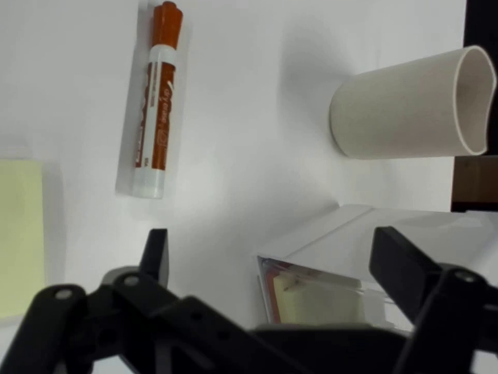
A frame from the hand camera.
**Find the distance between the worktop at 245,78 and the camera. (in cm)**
Around 28.2 cm.

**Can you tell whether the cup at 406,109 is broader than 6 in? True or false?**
false

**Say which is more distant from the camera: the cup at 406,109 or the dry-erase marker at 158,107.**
Farther: the cup

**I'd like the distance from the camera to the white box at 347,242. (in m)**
The depth is 0.271 m.

